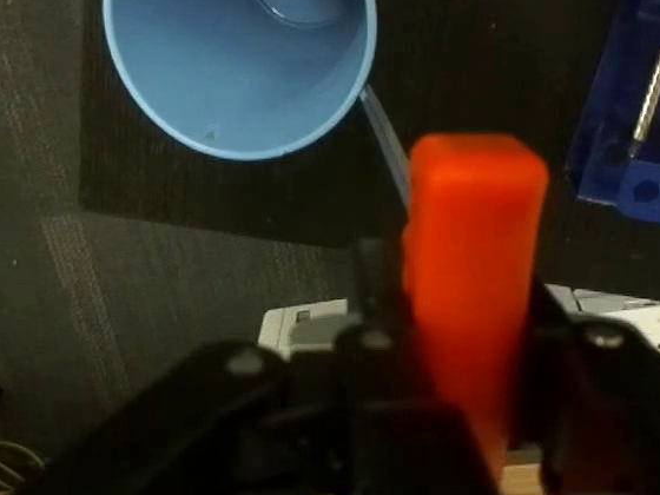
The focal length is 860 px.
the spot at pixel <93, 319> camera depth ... 1.7 m
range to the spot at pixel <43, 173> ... 1.5 m
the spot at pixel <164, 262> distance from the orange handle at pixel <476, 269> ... 1.5 m
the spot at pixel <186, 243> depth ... 1.6 m
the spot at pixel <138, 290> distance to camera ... 1.6 m
